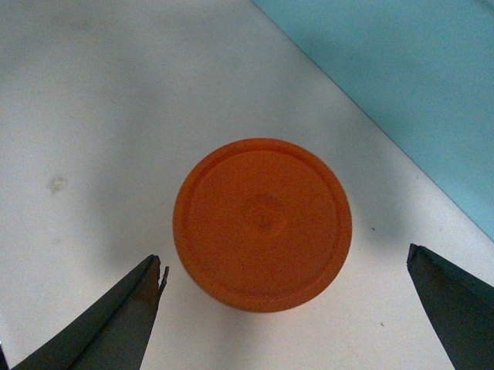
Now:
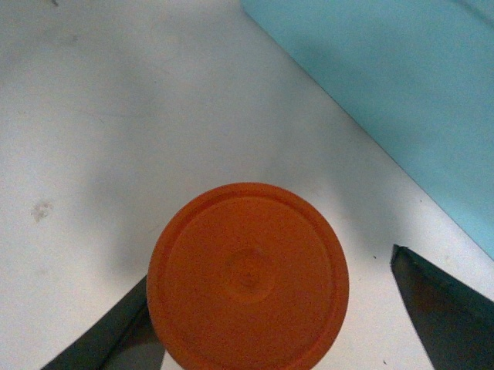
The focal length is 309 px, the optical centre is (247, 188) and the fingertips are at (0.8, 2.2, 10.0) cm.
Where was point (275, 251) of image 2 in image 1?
[287, 196]
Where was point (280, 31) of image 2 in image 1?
[287, 22]
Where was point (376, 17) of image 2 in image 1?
[375, 14]
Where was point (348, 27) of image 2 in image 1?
[349, 23]
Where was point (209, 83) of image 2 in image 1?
[216, 66]
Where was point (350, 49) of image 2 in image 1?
[351, 41]
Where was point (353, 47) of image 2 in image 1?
[354, 39]
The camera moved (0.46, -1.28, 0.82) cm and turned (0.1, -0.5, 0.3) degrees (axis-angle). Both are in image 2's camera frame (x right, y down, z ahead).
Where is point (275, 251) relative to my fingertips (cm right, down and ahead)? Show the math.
Same point in image 1: (287, 196)
Lens distortion: small
With the camera's turn undone = (287, 196) rotated by (-0.1, 0.5, -0.3) degrees = (290, 196)
Disparity in y = 196 - 251 = -55 px
Pixels from centre = 196 - 188 = 8 px
Depth = (focal length * move down - pixels from centre * move ahead) / disparity = (309 * (-1.28) - 8 * 0.82) / (-55) = (-395.52 - 6.56) / (-55) = -402.08 / (-55) = 7.3 cm
Right of the camera = (x - centre x) * depth / focal length = (275 - 247) * 7.3 / 309 = 0.7 cm
Down from the camera = (y - centre y) * depth / focal length = (251 - 188) * 7.3 / 309 = 1.5 cm
Offset = (right, down, depth) - fingertips = (0.7, 1.5, 7.3) - (0.8, 2.2, 10.0) = (-0.1, -0.7, -2.7) cm
Would closing now pinch that exact spot? no
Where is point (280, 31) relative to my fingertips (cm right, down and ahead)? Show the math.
Same point in image 1: (287, 22)
Lens distortion: small
With the camera's turn undone = (287, 22) rotated by (-0.1, 0.5, -0.3) degrees = (289, 22)
Disparity in x = 289 - 280 = 9 px, too small to triangulate
Depth by eye ~ 18.0 cm
Right of the camera ~ 2.0 cm
Down from the camera ~ -9.3 cm
Offset = (right, down, depth) - fingertips = (2.0, -9.3, 18.0) - (0.8, 2.2, 10.0) = (1.2, -11.5, 8.0) cm
Would closing now pinch that exact spot? no
